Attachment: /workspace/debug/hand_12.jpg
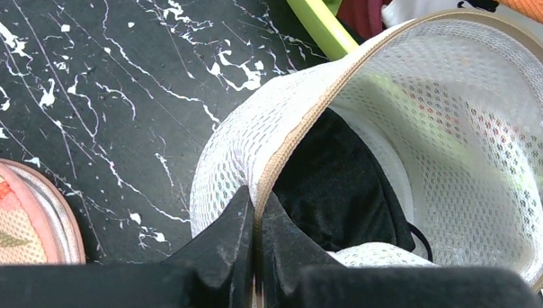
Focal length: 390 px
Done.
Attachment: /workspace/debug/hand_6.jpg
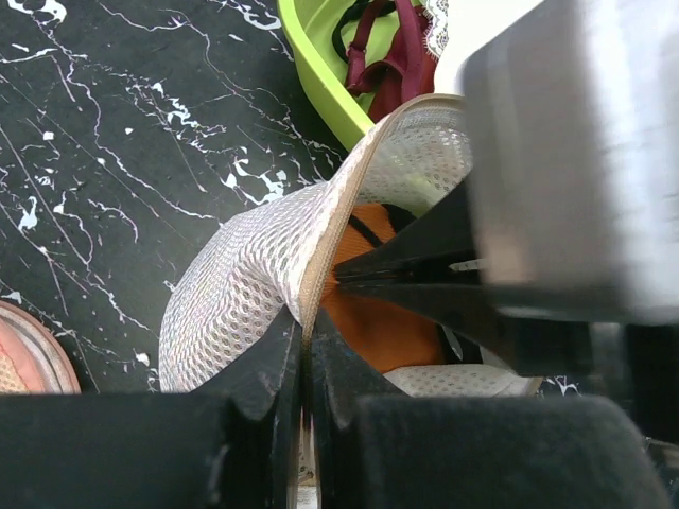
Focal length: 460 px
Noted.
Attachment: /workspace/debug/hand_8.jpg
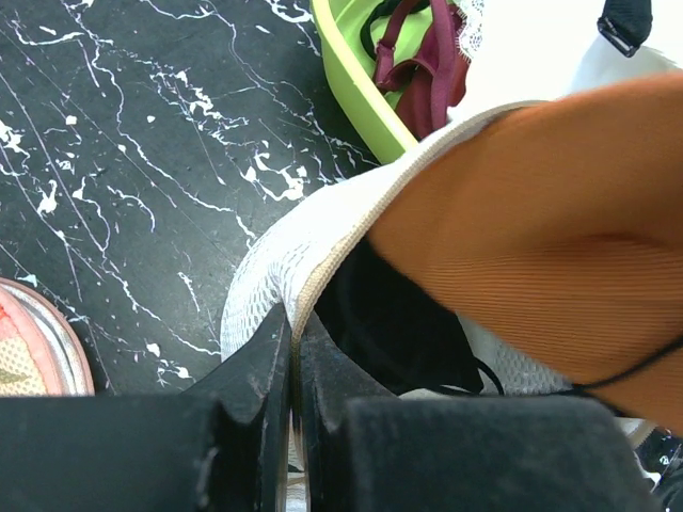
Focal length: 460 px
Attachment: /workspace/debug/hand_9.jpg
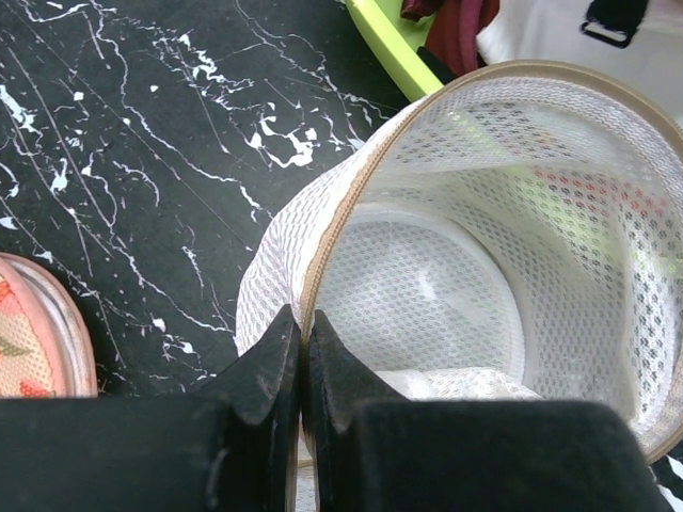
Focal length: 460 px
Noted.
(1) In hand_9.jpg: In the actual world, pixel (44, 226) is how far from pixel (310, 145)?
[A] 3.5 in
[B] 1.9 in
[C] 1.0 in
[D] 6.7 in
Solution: D
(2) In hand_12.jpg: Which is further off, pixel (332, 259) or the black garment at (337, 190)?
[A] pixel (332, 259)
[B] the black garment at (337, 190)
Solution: B
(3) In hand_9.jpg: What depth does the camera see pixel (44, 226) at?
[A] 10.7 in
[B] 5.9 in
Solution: A
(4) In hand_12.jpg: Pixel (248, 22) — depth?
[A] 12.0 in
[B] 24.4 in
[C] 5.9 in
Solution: A
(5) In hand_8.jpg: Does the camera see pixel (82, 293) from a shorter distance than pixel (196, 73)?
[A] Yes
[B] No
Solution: A
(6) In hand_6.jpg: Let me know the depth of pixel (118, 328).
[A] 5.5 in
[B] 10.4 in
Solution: B
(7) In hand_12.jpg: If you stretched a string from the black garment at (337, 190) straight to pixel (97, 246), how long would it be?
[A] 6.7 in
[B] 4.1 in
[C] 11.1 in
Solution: A
